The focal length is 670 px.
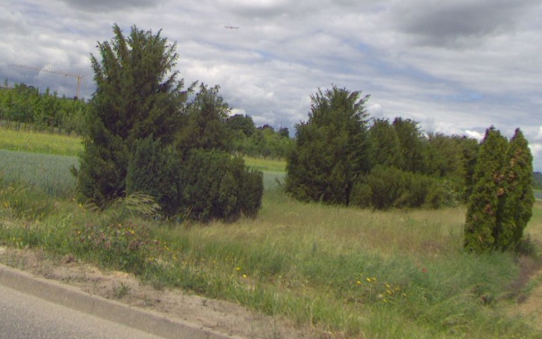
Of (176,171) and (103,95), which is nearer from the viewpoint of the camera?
(176,171)

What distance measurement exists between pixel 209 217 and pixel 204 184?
92 cm

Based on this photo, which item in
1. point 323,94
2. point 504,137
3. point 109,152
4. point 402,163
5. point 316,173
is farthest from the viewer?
point 402,163

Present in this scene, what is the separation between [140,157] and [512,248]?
1204cm

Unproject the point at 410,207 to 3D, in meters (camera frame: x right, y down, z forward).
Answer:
(7.29, 1.91, 37.86)

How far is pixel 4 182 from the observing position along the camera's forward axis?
699 inches

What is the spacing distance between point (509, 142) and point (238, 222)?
960 cm

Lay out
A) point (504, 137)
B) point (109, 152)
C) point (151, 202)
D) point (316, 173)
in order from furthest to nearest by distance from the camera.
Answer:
1. point (316, 173)
2. point (504, 137)
3. point (109, 152)
4. point (151, 202)

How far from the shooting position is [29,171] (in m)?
21.2

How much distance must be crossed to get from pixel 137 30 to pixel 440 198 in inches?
1041

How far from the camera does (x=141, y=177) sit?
54.9 feet

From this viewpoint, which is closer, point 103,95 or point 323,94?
point 103,95

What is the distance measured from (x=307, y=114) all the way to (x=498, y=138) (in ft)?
45.8

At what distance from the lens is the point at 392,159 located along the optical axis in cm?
3991

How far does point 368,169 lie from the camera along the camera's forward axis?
1374 inches

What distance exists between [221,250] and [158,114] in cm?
567

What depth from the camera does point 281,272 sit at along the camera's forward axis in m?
13.1

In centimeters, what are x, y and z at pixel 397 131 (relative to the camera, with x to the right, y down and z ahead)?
(773, -238, 4367)

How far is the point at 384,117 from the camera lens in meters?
40.3

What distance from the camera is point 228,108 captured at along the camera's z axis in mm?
22967

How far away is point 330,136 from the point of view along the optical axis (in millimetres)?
31971

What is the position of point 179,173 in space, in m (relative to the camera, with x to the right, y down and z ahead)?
(-2.35, 0.11, 17.14)

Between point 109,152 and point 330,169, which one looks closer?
point 109,152
